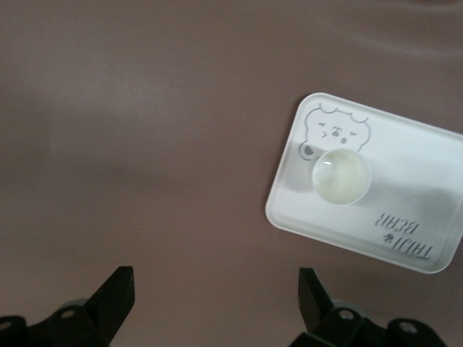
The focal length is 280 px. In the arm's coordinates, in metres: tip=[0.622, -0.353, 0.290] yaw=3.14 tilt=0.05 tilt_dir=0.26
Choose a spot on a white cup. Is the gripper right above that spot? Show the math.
White cup: at (341, 173)
Spot straight below the gripper: (237, 195)
Error right in the image ≈ 0.167 m
Error up in the image ≈ 0.033 m
Image right, in the arm's axes = (cos(yaw), sin(yaw)) = (cos(3.14), sin(3.14)) = (-1.000, 0.002)
Image up, in the arm's axes = (-sin(yaw), cos(yaw)) = (-0.002, -1.000)
Move = error right × image right + error up × image up = 0.167 × (-1.000, 0.002) + 0.033 × (-0.002, -1.000) = (-0.167, -0.033) m
Goal = tip + move = (0.622, -0.353) + (-0.167, -0.033) = (0.455, -0.386) m
Distance to move = √((-0.167)² + (-0.033)²) = 0.170 m
Lined up (within 0.02 m)? 0.170 ≥ 0.02, so no
